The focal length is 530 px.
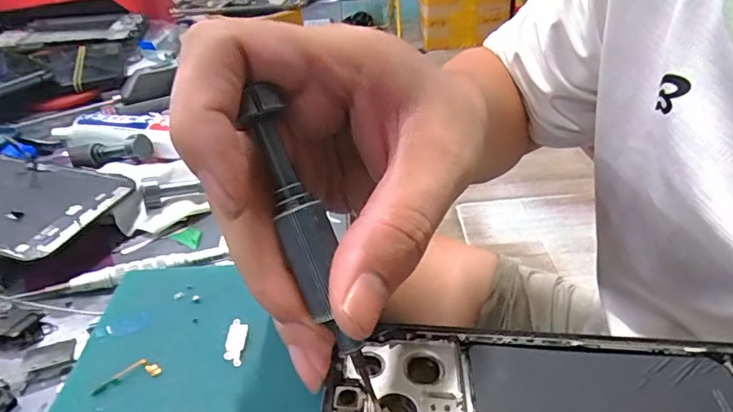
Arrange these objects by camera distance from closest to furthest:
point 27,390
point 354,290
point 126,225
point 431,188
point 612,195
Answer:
point 354,290 → point 431,188 → point 27,390 → point 126,225 → point 612,195

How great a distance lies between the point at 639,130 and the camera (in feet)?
1.032

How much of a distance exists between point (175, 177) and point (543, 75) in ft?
0.825

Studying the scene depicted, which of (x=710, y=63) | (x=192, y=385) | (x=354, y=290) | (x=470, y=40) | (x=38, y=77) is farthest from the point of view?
(x=470, y=40)

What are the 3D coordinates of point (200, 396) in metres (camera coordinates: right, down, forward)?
(-0.058, 0.067, 0.185)

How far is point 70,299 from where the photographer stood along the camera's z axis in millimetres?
254

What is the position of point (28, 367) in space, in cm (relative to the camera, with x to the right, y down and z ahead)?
(-14.1, 6.7, 22.0)

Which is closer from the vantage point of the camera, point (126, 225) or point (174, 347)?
point (174, 347)

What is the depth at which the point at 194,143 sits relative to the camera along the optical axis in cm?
13.7

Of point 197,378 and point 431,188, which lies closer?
point 431,188

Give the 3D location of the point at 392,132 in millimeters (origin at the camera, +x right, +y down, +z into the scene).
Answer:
(9, -25, 177)

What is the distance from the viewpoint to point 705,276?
10.21 inches

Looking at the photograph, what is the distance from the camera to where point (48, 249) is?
0.257m

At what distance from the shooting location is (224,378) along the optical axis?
0.630ft

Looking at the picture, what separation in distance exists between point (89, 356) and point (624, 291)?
0.330 meters

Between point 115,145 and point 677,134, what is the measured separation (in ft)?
1.089

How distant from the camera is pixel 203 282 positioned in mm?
236

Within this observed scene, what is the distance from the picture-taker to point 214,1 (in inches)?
21.75

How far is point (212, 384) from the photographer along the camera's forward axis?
189 millimetres

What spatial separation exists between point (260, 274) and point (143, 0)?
1.874ft

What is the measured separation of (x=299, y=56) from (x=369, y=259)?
0.064 meters

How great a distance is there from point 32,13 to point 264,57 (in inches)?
21.13

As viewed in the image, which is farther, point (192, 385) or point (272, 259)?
point (192, 385)
